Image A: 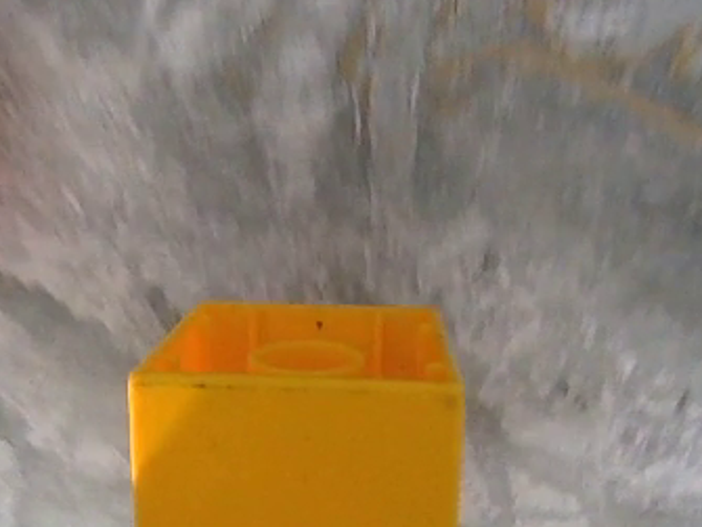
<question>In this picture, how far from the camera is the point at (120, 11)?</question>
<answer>120 millimetres</answer>
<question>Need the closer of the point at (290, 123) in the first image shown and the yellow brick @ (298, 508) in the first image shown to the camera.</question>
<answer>the yellow brick @ (298, 508) in the first image shown</answer>
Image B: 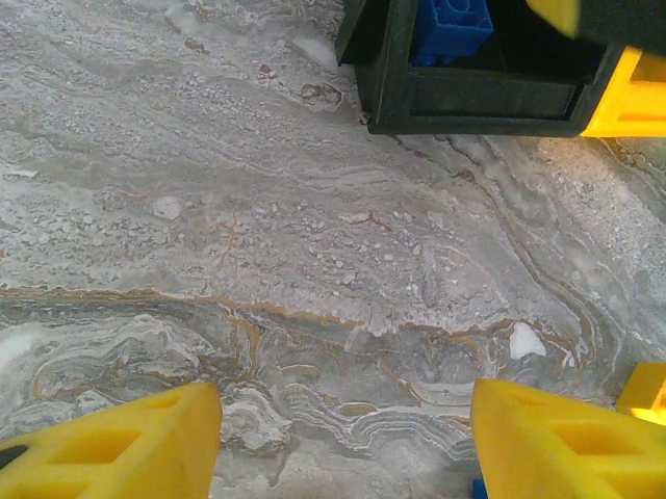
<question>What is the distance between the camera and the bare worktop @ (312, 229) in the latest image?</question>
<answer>186 millimetres</answer>
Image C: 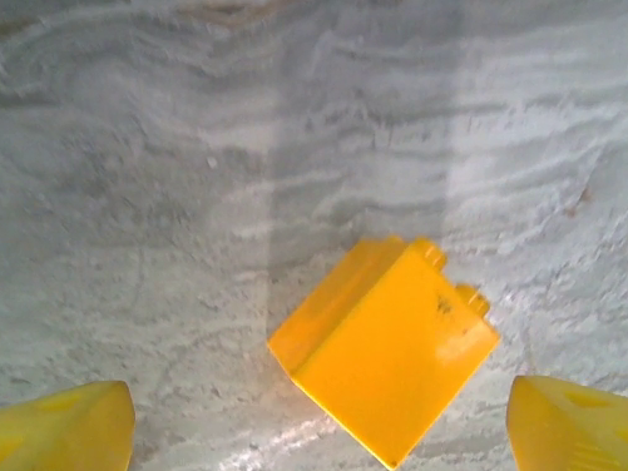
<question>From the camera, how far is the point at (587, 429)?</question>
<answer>69 millimetres</answer>
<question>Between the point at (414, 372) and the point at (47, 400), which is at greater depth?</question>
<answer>the point at (414, 372)</answer>
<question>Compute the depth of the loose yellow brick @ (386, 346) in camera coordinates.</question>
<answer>105 millimetres</answer>
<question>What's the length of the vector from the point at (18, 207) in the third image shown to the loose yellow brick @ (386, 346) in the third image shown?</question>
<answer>91 millimetres</answer>
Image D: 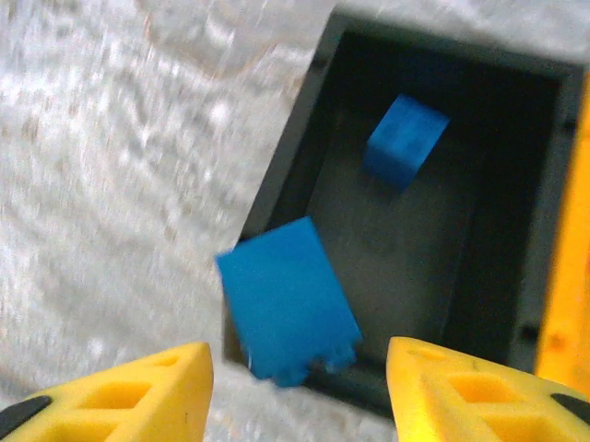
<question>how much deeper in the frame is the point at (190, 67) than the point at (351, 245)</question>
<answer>46 millimetres</answer>
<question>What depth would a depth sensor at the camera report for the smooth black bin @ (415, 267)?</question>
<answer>215 millimetres</answer>
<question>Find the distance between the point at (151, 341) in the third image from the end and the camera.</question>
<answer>154 millimetres</answer>
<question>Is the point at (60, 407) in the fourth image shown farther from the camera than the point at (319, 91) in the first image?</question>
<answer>no</answer>
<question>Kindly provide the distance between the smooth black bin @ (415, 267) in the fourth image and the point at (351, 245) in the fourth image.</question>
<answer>40 millimetres</answer>
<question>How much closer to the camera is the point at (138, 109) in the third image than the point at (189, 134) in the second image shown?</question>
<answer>60 millimetres</answer>
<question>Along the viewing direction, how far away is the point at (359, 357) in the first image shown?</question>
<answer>87 millimetres</answer>
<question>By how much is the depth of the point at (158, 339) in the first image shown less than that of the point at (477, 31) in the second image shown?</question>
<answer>68 millimetres</answer>
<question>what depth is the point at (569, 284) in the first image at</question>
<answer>127 millimetres</answer>
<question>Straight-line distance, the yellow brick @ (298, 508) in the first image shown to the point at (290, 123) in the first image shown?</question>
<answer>65 millimetres</answer>
